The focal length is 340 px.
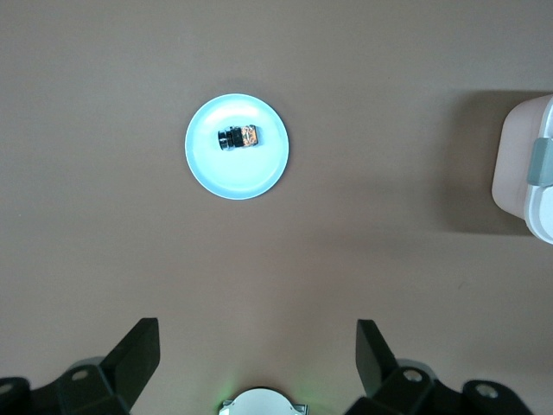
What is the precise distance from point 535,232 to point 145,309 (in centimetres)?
70.6

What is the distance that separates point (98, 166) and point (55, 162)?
0.084m

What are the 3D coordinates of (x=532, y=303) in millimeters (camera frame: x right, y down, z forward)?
(503, 182, 658)

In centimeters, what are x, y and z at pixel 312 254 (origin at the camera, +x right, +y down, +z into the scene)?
(6.4, 8.5, 65.4)

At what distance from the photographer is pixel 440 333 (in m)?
0.681

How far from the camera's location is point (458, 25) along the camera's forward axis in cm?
55.5

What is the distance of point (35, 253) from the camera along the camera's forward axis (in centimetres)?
67.6

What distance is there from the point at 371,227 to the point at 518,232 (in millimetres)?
278

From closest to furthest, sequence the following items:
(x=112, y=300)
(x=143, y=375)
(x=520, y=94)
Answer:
(x=143, y=375) → (x=520, y=94) → (x=112, y=300)

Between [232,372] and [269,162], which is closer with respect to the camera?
[269,162]

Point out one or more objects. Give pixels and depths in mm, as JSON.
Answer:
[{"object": "blue plate", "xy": [234, 177], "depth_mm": 623}, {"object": "white lidded box", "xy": [525, 168], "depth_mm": 498}, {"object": "orange switch", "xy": [239, 137], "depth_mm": 582}]

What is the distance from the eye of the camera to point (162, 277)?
677mm

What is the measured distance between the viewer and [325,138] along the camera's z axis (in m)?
0.604

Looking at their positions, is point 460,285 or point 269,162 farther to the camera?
point 460,285

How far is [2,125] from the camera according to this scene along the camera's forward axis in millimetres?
621

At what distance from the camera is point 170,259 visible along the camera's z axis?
668mm

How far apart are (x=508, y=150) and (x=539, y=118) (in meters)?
0.096

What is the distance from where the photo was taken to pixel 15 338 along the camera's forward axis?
722 millimetres
